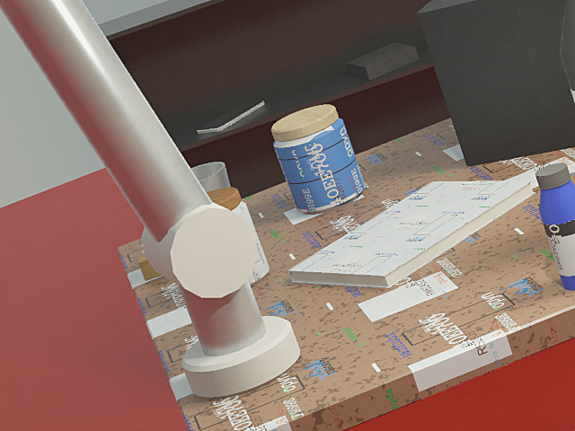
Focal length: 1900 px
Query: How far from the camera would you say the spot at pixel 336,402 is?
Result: 5.5 feet
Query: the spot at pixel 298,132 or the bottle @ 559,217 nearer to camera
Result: the bottle @ 559,217
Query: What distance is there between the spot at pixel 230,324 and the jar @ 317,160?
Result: 1.6 feet
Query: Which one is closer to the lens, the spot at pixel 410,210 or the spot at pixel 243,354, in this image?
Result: the spot at pixel 243,354
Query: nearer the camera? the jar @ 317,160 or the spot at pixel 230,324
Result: the spot at pixel 230,324
